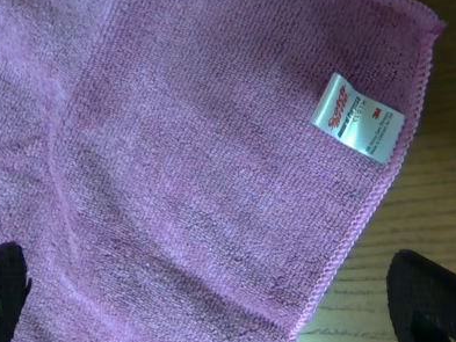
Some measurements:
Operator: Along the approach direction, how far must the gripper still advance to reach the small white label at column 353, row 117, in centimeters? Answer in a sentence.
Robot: Along where the gripper points, the separation between its tips and the small white label at column 353, row 117 is 7 cm.
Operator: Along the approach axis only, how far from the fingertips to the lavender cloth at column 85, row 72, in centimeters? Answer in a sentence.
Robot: In the gripper's forward direction, the gap from the tips to the lavender cloth at column 85, row 72 measures 10 cm.
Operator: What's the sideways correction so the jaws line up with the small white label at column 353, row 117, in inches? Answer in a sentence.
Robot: The side offset from the fingertips to the small white label at column 353, row 117 works out to 2 in to the right.
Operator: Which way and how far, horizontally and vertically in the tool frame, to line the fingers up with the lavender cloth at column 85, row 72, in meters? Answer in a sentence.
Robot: The alignment correction needed for the lavender cloth at column 85, row 72 in the end effector's frame is 0.06 m to the left and 0.03 m up.
